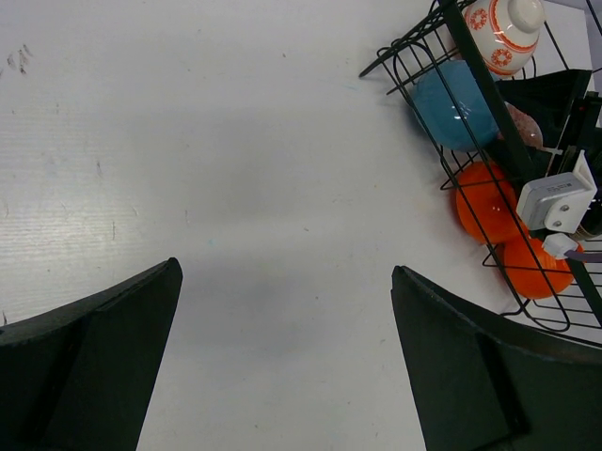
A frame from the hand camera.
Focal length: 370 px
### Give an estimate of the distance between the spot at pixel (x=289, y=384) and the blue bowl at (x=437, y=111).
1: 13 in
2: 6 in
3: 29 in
1

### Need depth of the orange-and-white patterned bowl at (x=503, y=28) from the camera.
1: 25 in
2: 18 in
2

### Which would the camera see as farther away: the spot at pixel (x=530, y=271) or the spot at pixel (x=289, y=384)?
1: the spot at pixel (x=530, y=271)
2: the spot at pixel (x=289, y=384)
1

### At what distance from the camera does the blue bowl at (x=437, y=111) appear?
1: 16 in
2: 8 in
1

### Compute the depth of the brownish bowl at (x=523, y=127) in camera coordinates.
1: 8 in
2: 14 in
2

